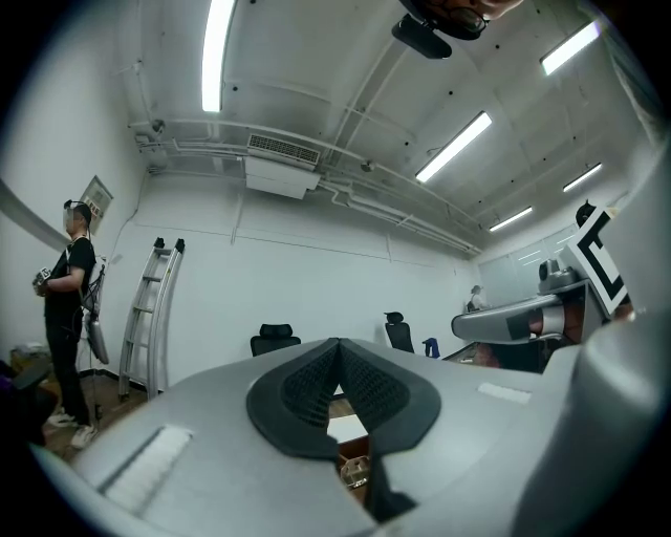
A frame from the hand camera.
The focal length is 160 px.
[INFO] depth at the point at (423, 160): 6595 mm
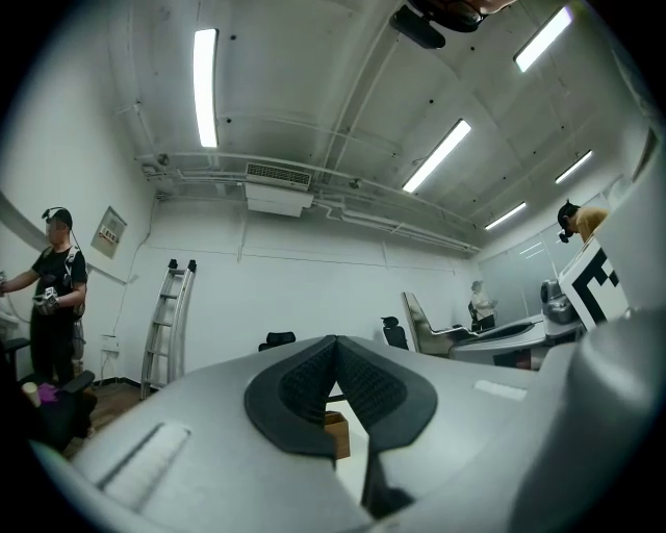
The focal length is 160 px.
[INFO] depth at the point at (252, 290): 5613 mm
